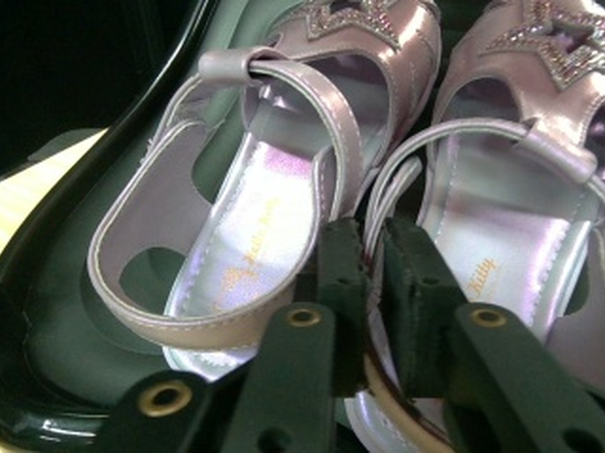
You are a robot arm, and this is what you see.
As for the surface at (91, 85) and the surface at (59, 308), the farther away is the surface at (91, 85).
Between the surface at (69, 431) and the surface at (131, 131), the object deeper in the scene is the surface at (131, 131).
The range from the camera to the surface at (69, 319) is 16.6 cm.
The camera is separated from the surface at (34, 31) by 109.5 cm.
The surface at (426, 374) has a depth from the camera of 7.8 cm.
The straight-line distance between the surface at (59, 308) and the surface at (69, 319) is 0.7 cm.
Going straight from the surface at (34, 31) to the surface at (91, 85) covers 18.2 cm.
